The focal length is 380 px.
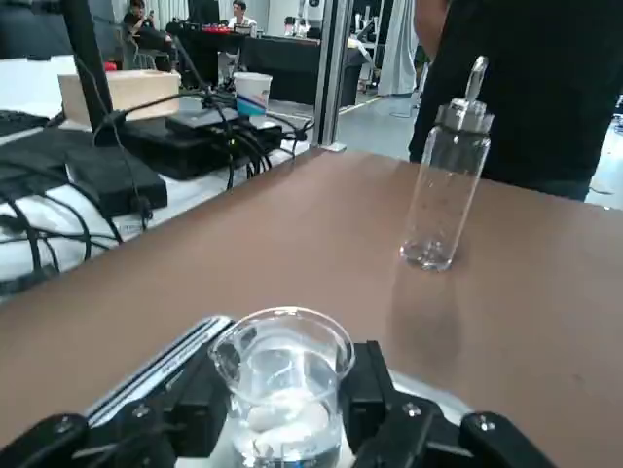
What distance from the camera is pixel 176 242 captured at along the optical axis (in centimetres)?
41.2

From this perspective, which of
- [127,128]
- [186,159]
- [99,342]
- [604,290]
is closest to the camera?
[99,342]

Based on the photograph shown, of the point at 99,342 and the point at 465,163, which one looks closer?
the point at 99,342

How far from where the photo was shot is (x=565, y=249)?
0.492 metres

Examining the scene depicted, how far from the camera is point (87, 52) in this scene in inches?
23.88

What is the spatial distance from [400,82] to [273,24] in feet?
6.056

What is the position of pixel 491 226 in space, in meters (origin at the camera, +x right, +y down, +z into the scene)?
(0.250, -0.016, 0.531)

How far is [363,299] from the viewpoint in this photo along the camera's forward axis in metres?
0.356

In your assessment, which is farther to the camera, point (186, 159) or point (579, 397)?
point (186, 159)

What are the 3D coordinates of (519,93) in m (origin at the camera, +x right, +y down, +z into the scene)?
(0.368, -0.260, 0.671)

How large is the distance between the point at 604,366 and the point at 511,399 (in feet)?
0.345

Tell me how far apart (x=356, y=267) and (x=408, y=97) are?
4700 mm

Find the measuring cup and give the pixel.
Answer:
[281, 385]

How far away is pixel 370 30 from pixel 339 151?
174.14 inches

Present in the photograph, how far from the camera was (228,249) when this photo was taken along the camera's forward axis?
41.0 centimetres

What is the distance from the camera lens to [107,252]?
38.2 cm

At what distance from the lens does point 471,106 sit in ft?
1.125

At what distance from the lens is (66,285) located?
0.332 m
